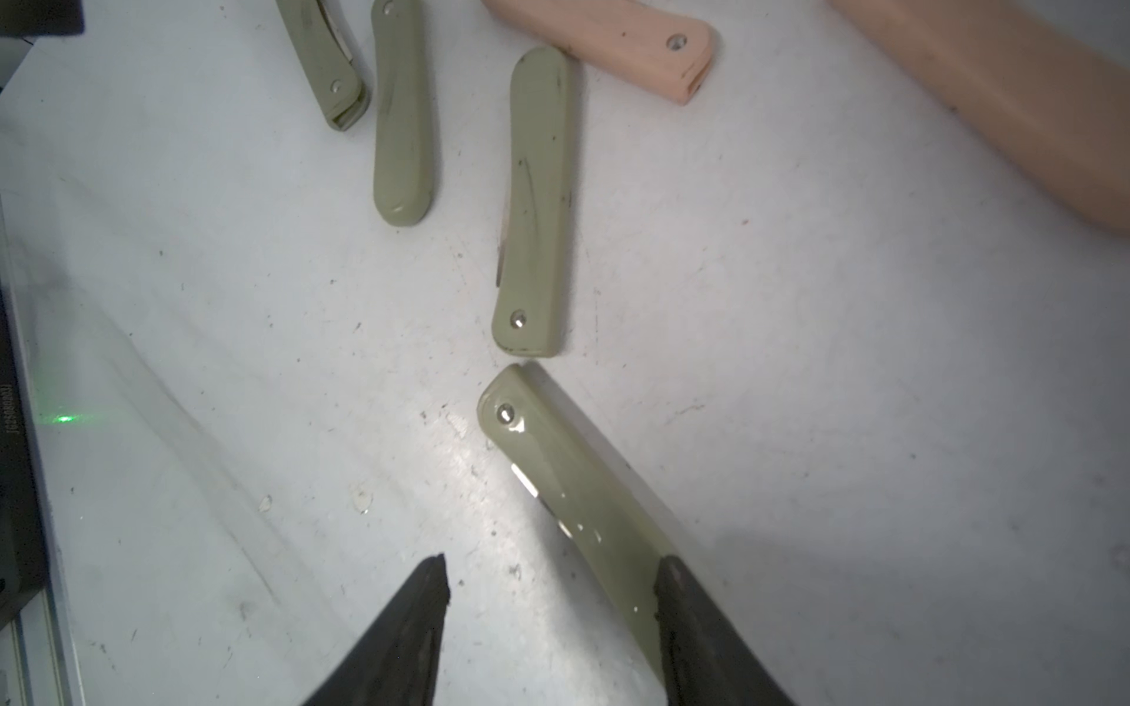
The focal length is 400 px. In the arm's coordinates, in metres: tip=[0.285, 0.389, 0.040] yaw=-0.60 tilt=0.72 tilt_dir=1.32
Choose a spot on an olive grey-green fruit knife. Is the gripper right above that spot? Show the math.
Olive grey-green fruit knife: pixel (315, 37)
Going straight down, the gripper lands at: (575, 552)
Offset right in the picture ≈ -0.113 m
Offset up in the picture ≈ 0.194 m
Picture right, in the arm's axes = (cos(yaw), sin(yaw)) = (cos(-0.60), sin(-0.60)) = (0.825, -0.565)
Picture up, in the arm's axes = (-sin(yaw), cos(yaw)) = (0.565, 0.825)
Move = offset right · picture right + offset up · picture up = -0.113 · (0.825, -0.565) + 0.194 · (0.565, 0.825) = (0.016, 0.224) m
New position = tip + move = (0.285, 0.389) + (0.016, 0.224) = (0.301, 0.613) m
Length of the move = √(0.016² + 0.224²) = 0.225 m
Lined up (within 0.02 m)? 0.225 ≥ 0.02, so no
